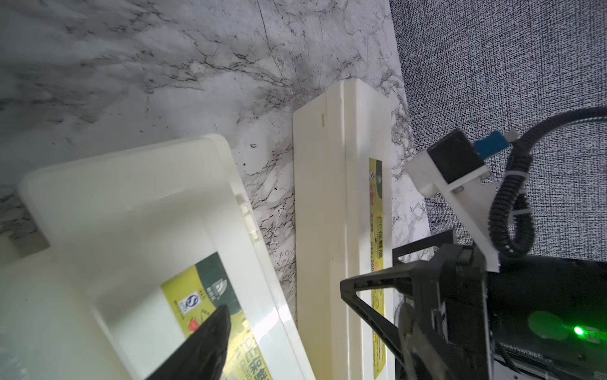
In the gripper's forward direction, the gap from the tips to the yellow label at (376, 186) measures 5.5 inches.
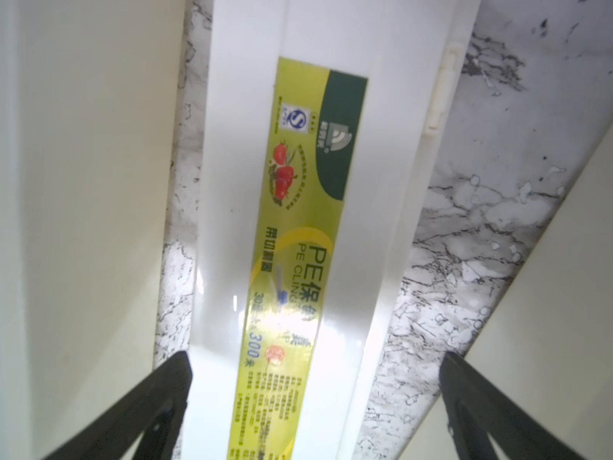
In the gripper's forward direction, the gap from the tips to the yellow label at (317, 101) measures 0.9 inches.
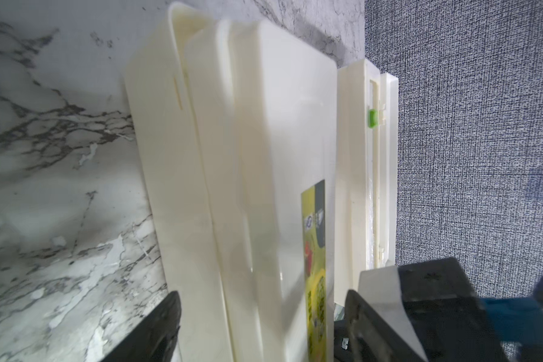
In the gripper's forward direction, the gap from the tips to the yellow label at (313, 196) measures 1.2 inches.
